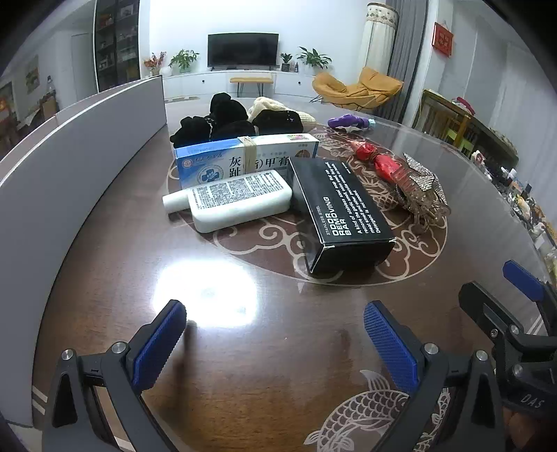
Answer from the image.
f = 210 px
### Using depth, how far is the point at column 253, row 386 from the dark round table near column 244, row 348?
That's roughly 0.024m.

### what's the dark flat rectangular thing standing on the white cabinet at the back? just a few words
a flat-screen tv

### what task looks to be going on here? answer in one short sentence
a pair of grippers seems to be about to pick up or sort the items piled on the table.

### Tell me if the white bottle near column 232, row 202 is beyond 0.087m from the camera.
Yes.

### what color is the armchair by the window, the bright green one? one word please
tan

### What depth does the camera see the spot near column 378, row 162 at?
I'd estimate 0.241m.

